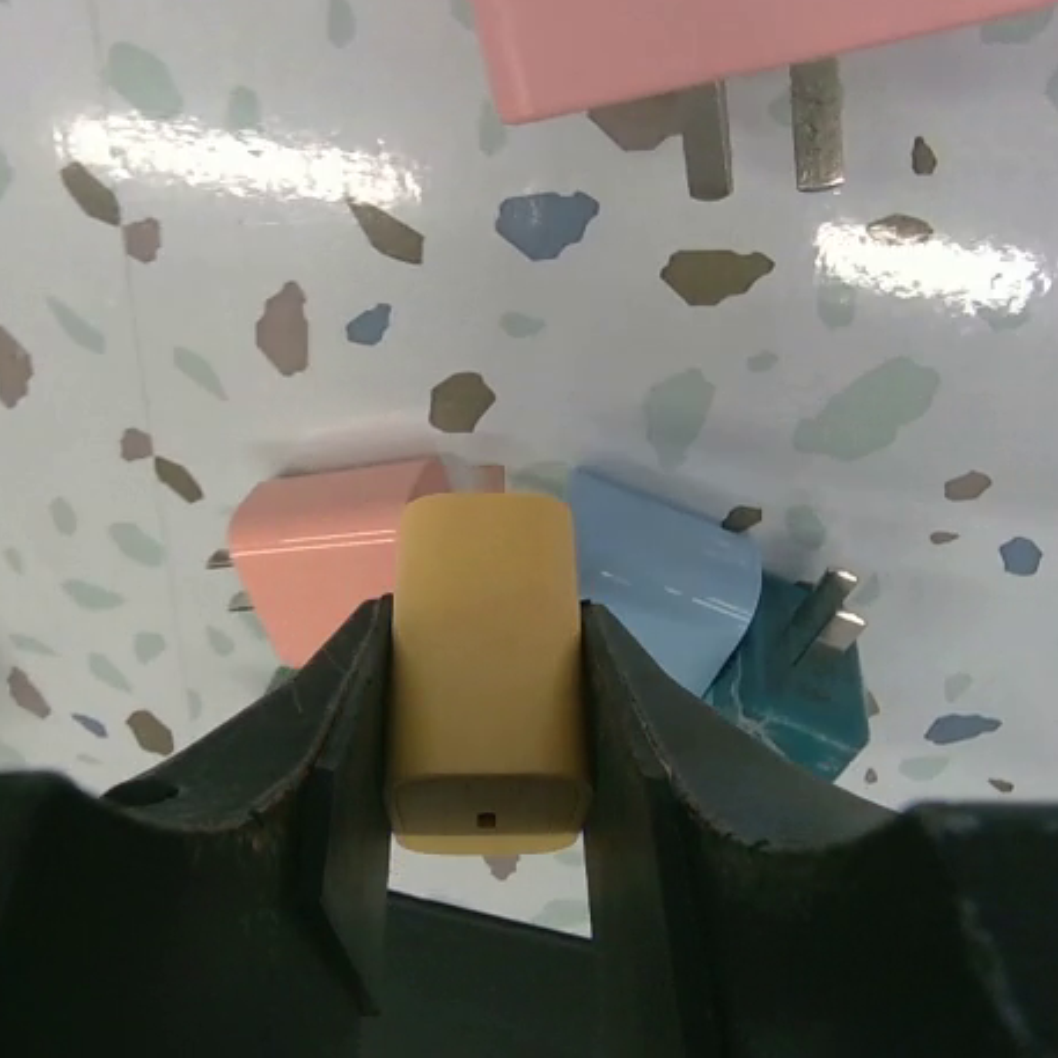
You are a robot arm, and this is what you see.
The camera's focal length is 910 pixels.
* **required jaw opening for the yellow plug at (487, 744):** 2.5 cm
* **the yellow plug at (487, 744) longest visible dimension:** 5.1 cm
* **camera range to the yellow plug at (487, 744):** 11.5 cm
